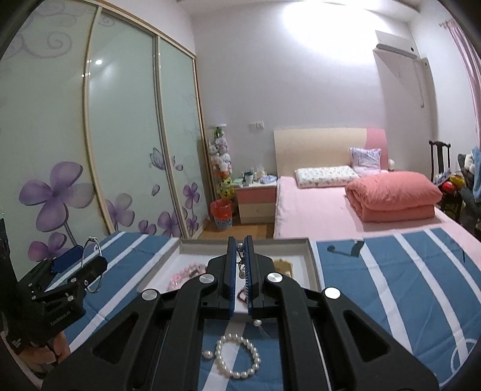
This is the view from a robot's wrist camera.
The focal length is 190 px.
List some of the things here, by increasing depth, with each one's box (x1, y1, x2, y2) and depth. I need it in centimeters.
- pink bead bracelet: [167, 263, 207, 291]; 34.4 cm
- white tray: [137, 239, 321, 318]; 39.4 cm
- white patterned pillow: [295, 165, 359, 188]; 164.7 cm
- white patterned pillow: [350, 147, 381, 170]; 172.9 cm
- red trash bin: [210, 199, 233, 229]; 204.8 cm
- white nightstand: [235, 181, 277, 223]; 205.2 cm

